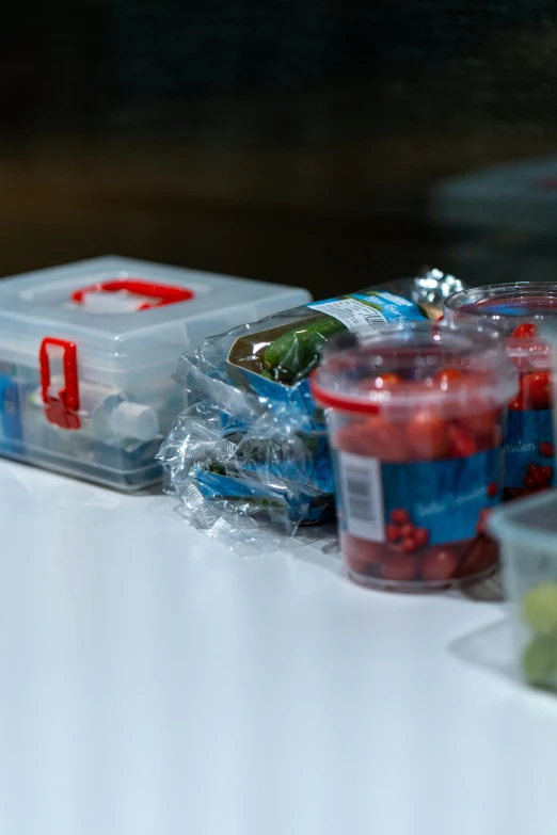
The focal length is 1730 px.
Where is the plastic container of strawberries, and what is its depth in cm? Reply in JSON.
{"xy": [417, 450], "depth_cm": 92.7}
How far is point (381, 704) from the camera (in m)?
0.870
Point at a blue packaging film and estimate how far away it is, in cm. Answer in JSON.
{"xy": [417, 495], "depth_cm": 93.2}
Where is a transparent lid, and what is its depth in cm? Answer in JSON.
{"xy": [415, 369], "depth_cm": 96.9}
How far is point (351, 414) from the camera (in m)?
0.940
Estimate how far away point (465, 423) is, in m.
0.936
